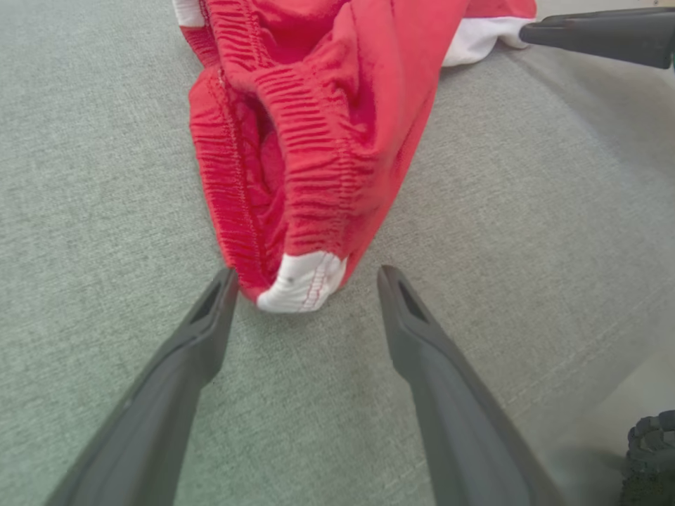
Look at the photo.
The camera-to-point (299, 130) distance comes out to 9.6 cm.
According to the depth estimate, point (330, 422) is 10.8 cm from the camera.
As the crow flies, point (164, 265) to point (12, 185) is 7.5 cm.
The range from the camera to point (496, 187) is 17.4 cm.
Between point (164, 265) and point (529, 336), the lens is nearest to point (164, 265).
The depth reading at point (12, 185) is 12.3 cm.
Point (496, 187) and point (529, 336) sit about 7.3 cm from each other.
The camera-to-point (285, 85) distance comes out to 10.5 cm.
